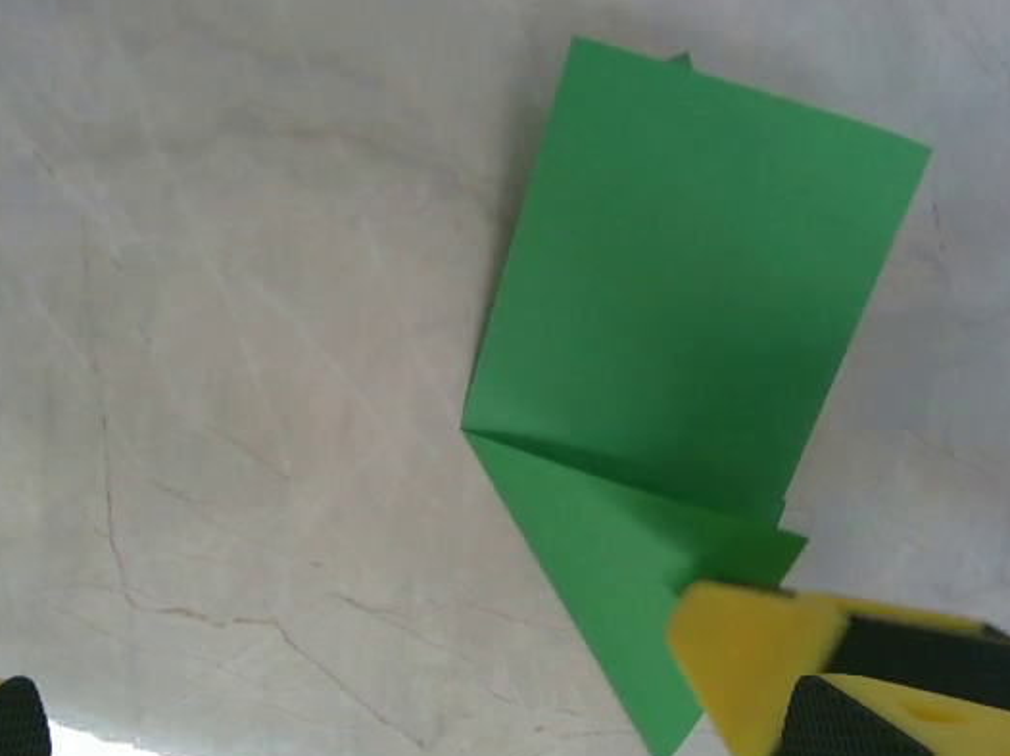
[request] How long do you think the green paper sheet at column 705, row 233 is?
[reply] about 15.0 cm
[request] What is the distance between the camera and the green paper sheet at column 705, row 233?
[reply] about 19.1 cm
